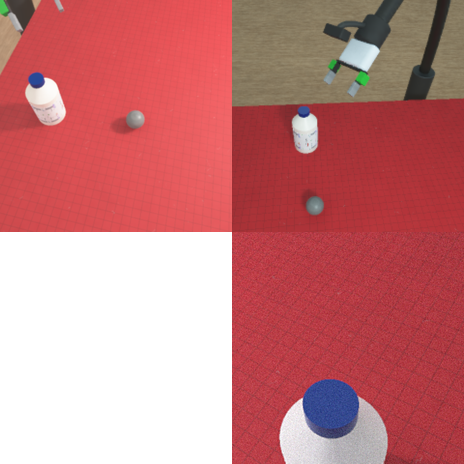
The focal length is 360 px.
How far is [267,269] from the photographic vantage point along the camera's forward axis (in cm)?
47.2

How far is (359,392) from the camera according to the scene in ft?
1.19

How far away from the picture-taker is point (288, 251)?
0.49 metres

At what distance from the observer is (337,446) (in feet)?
0.66

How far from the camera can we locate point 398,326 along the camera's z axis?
16.26 inches

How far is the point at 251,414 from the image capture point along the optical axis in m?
0.34

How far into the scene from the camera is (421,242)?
49.9cm

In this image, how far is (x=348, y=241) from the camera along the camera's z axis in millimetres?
504
